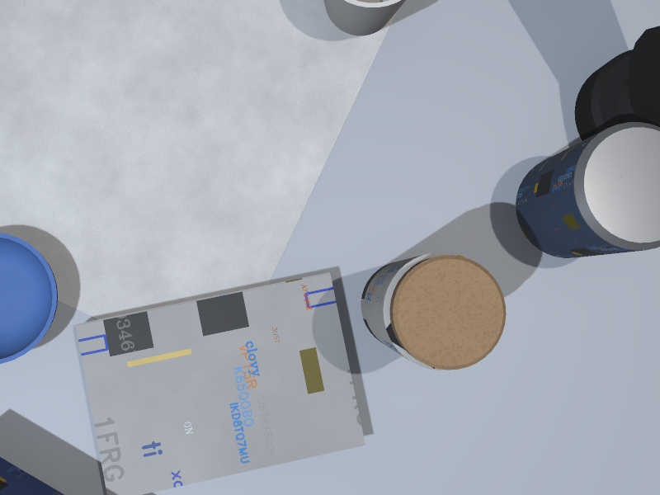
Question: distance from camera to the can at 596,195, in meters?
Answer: 0.379

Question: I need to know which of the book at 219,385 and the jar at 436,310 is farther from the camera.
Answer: book

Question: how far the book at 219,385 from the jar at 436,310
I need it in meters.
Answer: 0.184

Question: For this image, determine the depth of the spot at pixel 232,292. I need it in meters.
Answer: 0.458

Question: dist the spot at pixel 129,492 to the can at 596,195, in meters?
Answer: 0.348

